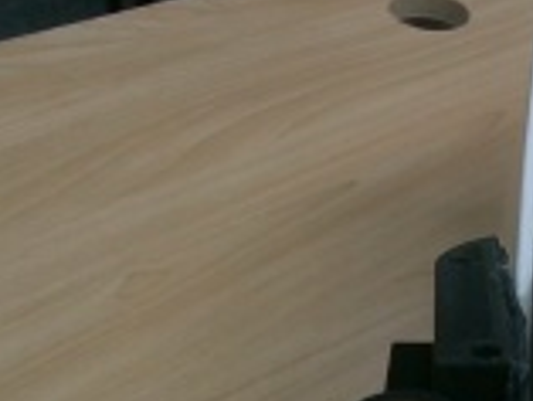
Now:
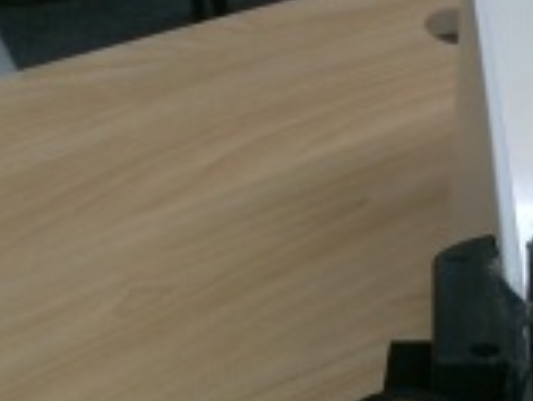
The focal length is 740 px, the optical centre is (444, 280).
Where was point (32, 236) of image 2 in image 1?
[14, 221]
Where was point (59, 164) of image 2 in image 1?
[31, 147]
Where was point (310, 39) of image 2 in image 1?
[276, 21]
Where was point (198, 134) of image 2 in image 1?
[175, 116]
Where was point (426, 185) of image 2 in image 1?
[411, 167]
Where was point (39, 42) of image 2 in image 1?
out of view
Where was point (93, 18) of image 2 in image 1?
out of view
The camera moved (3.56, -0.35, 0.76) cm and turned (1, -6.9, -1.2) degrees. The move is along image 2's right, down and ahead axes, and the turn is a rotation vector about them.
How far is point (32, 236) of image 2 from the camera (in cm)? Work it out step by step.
Same point in image 1: (14, 221)
Lens distortion: small
Corrected for the turn = (14, 221) rotated by (-1, 6.9, 1.2) degrees = (127, 230)
Disparity in x = 127 - 32 = 95 px
Pixels from centre = 127 - 444 = -317 px
Depth = (focal length × move right - pixels from centre × move ahead) / disparity = (740 × 3.56 - (-317) × 0.76) / 95 = (2634.4 - (-240.92)) / 95 = 2875.32 / 95 = 30.3 cm
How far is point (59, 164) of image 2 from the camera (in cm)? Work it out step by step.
Same point in image 1: (31, 147)
Lens distortion: small
Corrected for the turn = (31, 147) rotated by (-1, 6.9, 1.2) degrees = (145, 160)
Disparity in x = 145 - 59 = 86 px
Pixels from centre = 145 - 444 = -299 px
Depth = (focal length × move right - pixels from centre × move ahead) / disparity = (740 × 3.56 - (-299) × 0.76) / 86 = (2634.4 - (-227.24)) / 86 = 2861.64 / 86 = 33.3 cm
